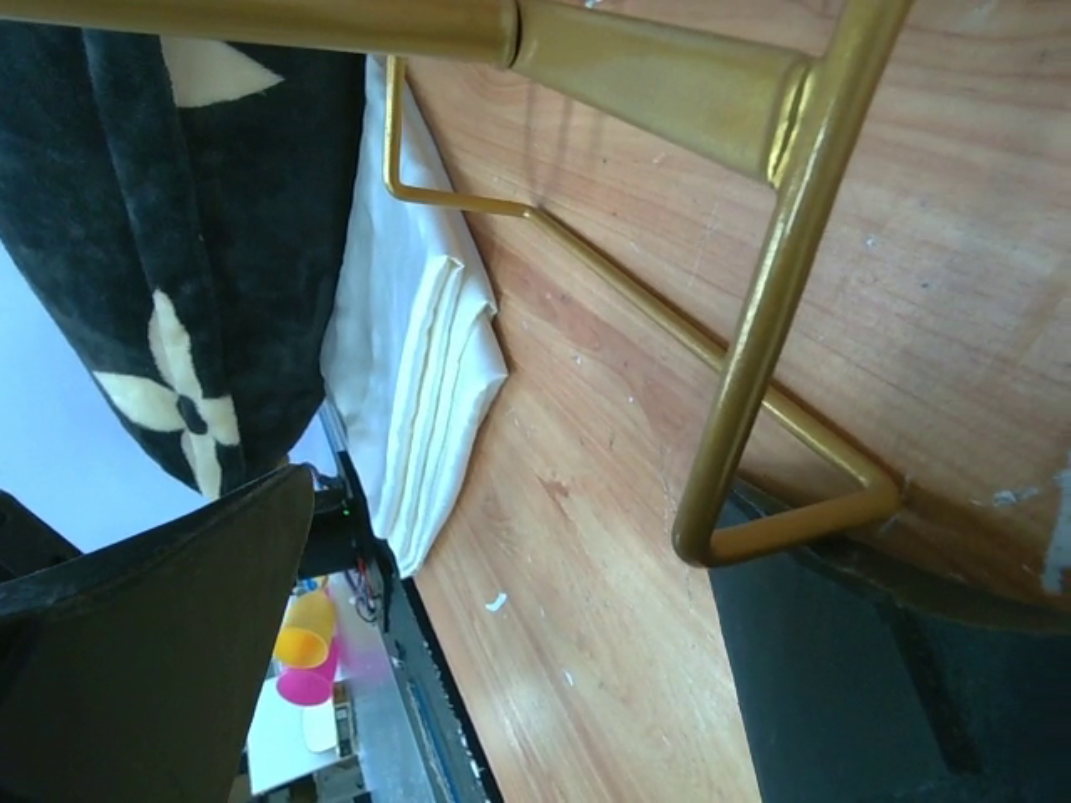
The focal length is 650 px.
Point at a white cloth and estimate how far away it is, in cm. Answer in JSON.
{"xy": [410, 360], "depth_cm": 28.7}
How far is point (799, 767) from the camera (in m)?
0.095
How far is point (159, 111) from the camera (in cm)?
31.5
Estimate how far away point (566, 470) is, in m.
0.219
